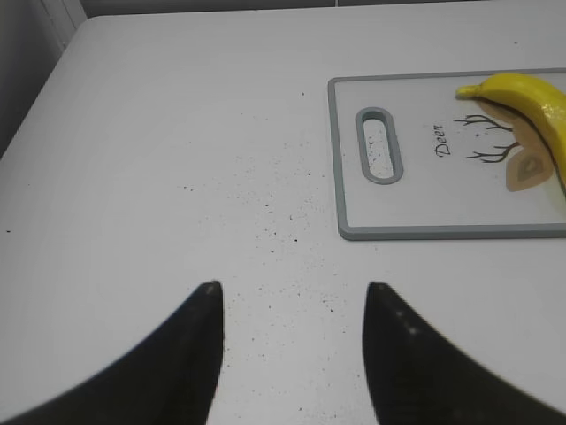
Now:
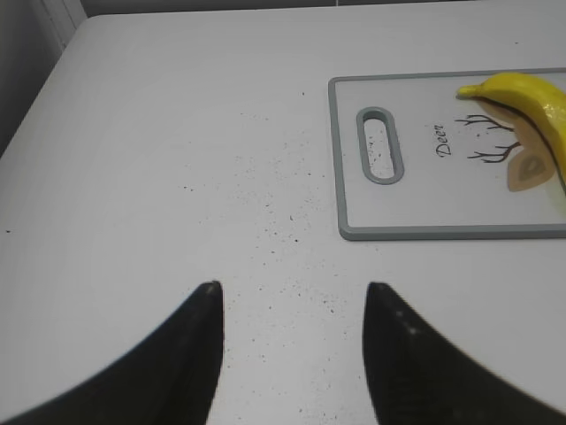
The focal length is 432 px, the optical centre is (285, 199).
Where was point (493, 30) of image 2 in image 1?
[492, 31]
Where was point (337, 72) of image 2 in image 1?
[337, 72]
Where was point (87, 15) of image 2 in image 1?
[88, 16]
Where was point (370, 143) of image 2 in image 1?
[369, 144]
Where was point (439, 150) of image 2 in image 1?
[438, 150]
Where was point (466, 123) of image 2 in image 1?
[465, 123]
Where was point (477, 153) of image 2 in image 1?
[476, 153]
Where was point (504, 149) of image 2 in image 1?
[503, 149]
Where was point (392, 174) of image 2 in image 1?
[391, 174]
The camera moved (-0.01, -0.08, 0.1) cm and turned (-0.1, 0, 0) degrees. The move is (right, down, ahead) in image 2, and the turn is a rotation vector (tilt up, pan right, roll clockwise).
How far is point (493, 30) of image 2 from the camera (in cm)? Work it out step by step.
Same point in image 1: (492, 31)
Lens distortion: small
With the camera's turn undone = (492, 31) rotated by (0.1, 0, 0) degrees = (492, 30)
Parallax in x = 492 - 493 = -1 px, too small to triangulate
Depth by eye ≈ 58.8 cm
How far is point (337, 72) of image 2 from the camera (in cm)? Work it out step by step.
Same point in image 1: (337, 72)
Lens distortion: small
With the camera's turn undone = (337, 72) rotated by (0.1, 0, 0) degrees = (337, 71)
Parallax in y = 71 - 72 = -1 px, too small to triangulate
Depth by eye ≈ 55.0 cm
